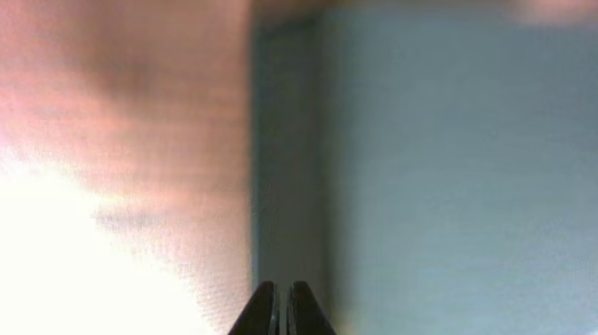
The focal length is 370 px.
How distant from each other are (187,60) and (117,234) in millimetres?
100

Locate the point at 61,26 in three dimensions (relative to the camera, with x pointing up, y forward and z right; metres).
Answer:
(0.064, 0.163, -0.109)

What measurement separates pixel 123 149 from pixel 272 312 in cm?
14.5

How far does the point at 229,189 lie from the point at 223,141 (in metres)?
0.029

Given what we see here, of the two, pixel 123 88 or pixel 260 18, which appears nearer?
pixel 123 88

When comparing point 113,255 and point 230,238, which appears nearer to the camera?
point 113,255

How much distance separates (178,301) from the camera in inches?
8.49

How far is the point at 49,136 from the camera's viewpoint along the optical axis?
0.169 meters

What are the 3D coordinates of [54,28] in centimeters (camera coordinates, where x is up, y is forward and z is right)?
(6.3, 16.2, -11.1)

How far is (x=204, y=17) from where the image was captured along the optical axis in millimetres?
192

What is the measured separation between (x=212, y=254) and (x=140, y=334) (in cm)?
6.1

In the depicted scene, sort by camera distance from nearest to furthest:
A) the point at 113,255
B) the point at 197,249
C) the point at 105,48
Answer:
1. the point at 105,48
2. the point at 113,255
3. the point at 197,249

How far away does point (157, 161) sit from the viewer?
7.68 inches

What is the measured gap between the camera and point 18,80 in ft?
0.524

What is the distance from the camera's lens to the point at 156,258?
205mm

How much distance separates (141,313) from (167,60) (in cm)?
14.2

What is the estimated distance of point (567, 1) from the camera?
0.332m

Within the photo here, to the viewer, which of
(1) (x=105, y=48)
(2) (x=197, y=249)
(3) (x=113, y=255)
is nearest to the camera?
(1) (x=105, y=48)

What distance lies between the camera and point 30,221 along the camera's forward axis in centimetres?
17.2

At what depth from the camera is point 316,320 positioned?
7.1cm

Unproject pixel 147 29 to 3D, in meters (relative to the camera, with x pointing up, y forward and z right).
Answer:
(0.069, 0.181, -0.075)

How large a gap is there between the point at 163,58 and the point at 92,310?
140 mm
